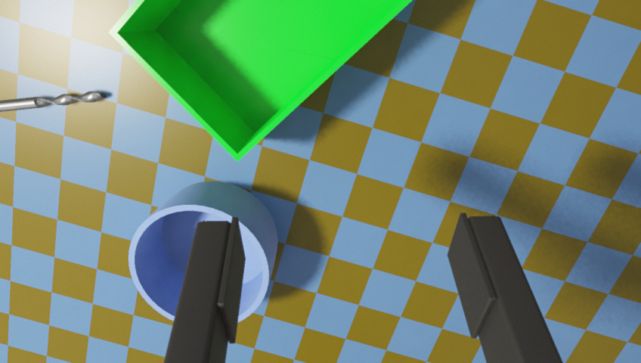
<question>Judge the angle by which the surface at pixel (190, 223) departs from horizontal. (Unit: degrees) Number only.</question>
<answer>0</answer>
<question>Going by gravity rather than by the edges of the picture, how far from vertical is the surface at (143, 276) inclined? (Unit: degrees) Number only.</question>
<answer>0</answer>
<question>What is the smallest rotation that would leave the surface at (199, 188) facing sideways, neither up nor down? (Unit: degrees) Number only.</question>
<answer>3</answer>
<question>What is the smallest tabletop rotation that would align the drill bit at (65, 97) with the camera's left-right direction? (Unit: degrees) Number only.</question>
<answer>6</answer>
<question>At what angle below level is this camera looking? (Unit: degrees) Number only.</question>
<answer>69</answer>
